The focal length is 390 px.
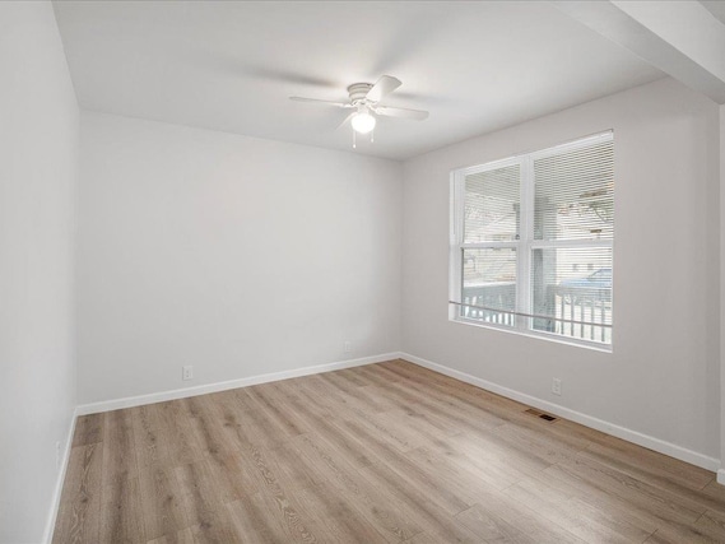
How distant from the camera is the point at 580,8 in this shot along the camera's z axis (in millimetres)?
1501

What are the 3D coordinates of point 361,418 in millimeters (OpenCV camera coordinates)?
(-9, 1221, 3266)

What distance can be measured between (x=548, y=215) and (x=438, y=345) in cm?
188

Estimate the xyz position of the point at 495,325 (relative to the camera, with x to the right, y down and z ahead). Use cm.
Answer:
(136, 55, 400)

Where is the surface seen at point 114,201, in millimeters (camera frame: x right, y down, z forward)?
(-2155, -608, 3428)

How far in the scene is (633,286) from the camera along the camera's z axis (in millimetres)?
2815

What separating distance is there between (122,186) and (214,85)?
1.34 m

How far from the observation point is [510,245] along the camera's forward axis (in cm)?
382

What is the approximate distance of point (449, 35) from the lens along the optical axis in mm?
2180

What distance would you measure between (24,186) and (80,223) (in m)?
2.11

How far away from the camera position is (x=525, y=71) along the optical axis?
2.59 metres

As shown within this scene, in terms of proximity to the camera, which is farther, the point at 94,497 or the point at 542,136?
the point at 542,136

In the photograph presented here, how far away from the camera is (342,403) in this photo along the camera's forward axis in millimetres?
3600

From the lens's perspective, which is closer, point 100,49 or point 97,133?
point 100,49

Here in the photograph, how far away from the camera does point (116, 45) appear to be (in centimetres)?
231

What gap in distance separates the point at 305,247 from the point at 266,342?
111 cm

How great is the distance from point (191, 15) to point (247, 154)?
2033mm

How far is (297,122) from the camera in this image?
3.60 meters

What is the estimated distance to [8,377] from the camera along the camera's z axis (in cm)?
129

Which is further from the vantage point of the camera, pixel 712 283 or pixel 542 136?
pixel 542 136

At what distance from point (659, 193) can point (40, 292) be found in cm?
366
